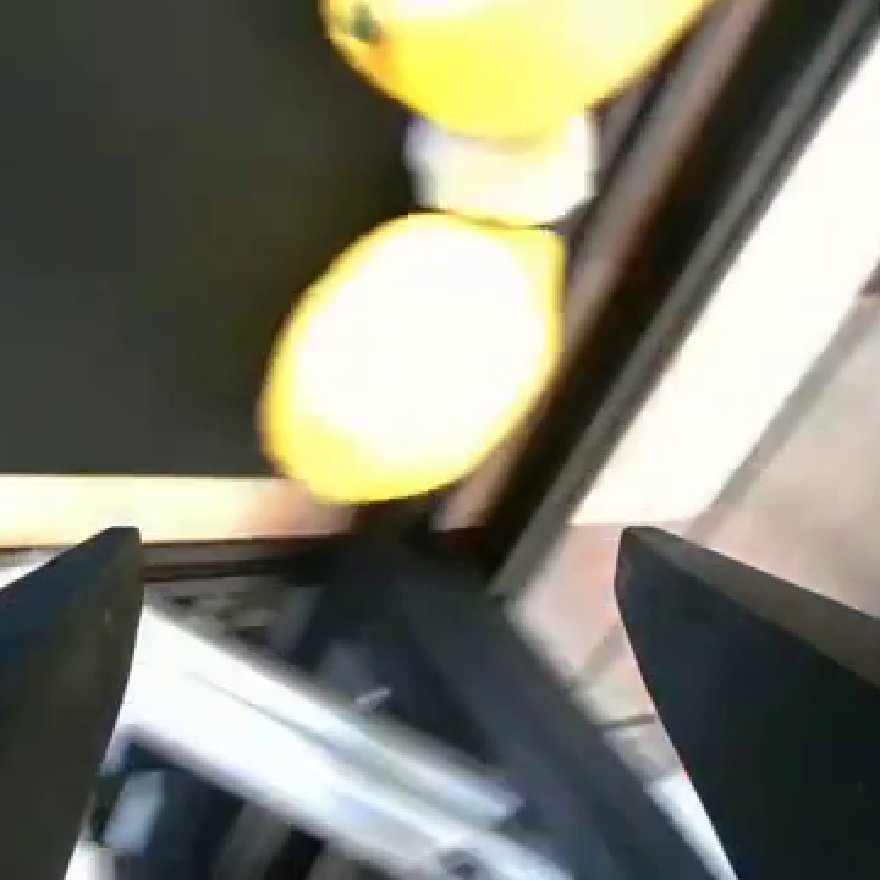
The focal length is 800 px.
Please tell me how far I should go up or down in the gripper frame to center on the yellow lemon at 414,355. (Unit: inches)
0.6 in up
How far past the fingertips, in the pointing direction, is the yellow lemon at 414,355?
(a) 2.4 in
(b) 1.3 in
(a) 2.4 in
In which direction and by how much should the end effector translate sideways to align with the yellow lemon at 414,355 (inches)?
0.3 in right
